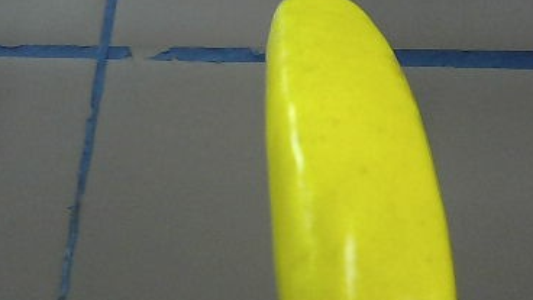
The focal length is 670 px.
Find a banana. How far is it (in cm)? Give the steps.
Position in the image: (359, 229)
Edge pixels: (271, 203), (438, 193)
Size in pixels = sqrt((438 - 271)**2 + (203 - 193)**2) = 167 px
Real size ~ 3.6 cm
Depth = focal length * real size / size in pixels = 670 * 3.6 / 167 = 14.4 cm
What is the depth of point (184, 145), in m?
0.44
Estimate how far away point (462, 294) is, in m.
0.35
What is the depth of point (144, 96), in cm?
46.7
